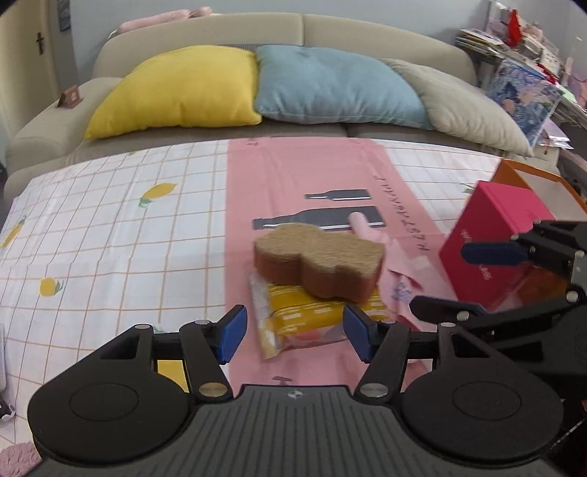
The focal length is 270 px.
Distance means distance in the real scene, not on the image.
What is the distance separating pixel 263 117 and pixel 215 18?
0.815m

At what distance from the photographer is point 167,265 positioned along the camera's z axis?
0.937 ft

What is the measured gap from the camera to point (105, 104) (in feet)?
1.530

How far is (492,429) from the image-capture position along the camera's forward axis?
0.123 ft

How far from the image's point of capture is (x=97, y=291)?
9.90 inches

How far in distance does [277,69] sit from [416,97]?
1.138 ft

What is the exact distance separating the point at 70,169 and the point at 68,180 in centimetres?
5.3

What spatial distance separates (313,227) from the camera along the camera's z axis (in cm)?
27.2

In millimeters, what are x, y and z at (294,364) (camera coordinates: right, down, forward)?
(-1, 103, 223)

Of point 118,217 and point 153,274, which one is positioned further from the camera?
point 118,217

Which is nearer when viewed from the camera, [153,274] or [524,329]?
[524,329]

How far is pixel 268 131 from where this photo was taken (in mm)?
528

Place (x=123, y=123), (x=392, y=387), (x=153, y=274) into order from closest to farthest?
1. (x=392, y=387)
2. (x=153, y=274)
3. (x=123, y=123)

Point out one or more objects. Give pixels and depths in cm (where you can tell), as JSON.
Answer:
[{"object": "checked tablecloth", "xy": [109, 228], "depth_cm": 31.9}, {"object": "brown sponge", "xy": [318, 264], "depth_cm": 21.5}, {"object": "pink-lidded box", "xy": [492, 239]}, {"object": "yellow packet", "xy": [304, 317], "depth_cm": 22.1}, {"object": "orange-rimmed bin", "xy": [528, 174]}]

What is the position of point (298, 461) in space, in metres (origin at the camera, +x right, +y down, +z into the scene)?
(0.001, 0.040, 0.040)

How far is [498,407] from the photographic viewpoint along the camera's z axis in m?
0.043

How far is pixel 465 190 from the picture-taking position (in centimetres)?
43.2

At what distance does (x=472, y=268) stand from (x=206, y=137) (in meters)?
0.513
